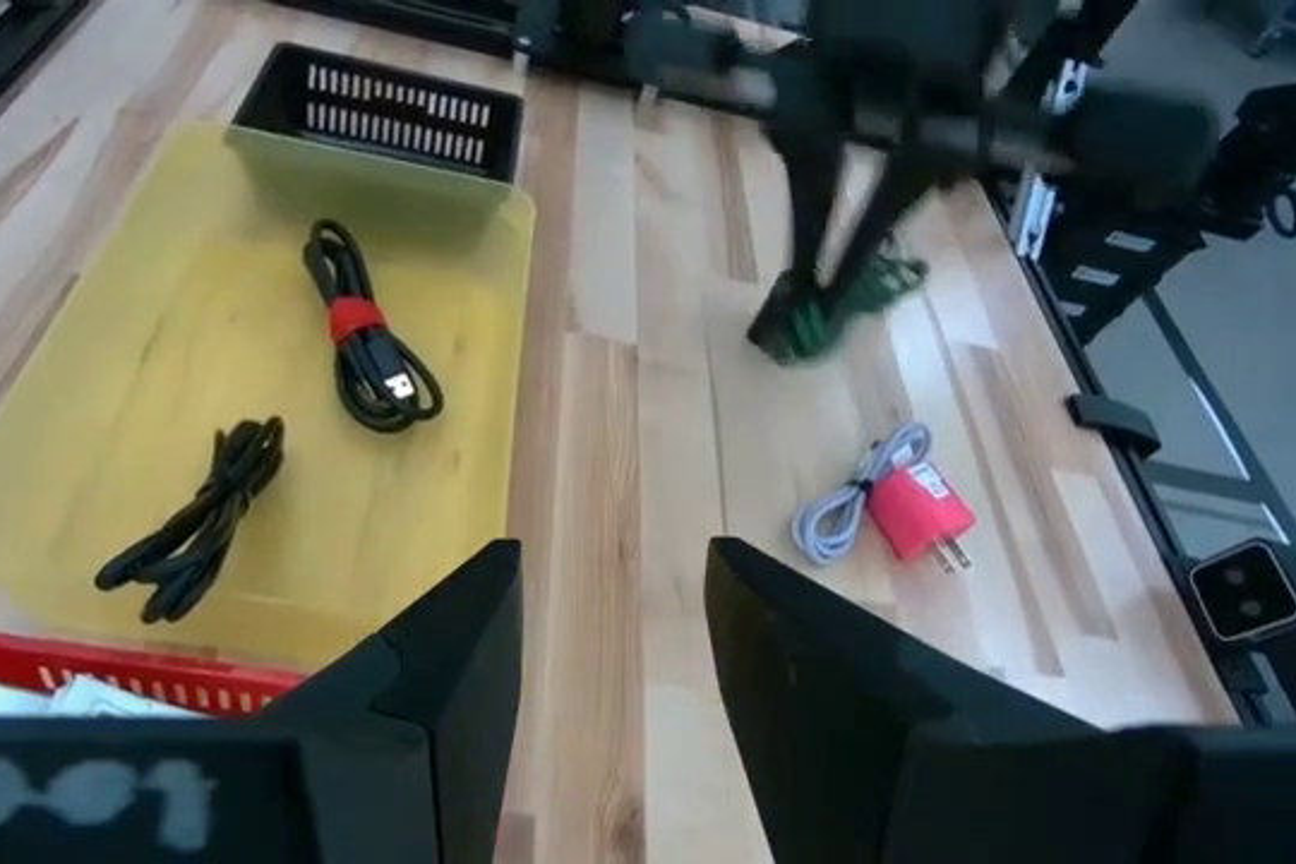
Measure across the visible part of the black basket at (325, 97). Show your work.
Actual size ≈ 15.6 cm
Opposite edges: (256, 83), (517, 138)
Size in the image = √((517 - 256)² + (138 - 83)²) = 267 px
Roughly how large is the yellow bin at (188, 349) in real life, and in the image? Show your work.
Actual size ≈ 20.8 cm
Opposite edges: (32, 357), (510, 440)
Size in the image = √((510 - 32)² + (440 - 357)²) = 485 px
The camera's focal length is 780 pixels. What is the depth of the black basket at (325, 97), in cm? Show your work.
Distance = focal length · actual size / size in the image = 780 · 15.6 / 267 = 45.6 cm
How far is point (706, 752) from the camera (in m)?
0.33
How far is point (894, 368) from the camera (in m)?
0.50
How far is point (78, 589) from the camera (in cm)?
28.1
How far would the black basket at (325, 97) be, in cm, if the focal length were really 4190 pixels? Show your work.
Distance = focal length · actual size / size in the image = 4190 · 15.6 / 267 = 244.8 cm
